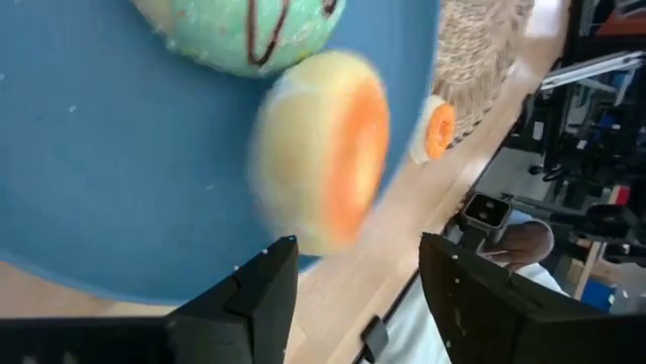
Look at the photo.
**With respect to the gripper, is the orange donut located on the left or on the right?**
Left

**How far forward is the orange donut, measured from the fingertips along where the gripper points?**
~1.7 cm

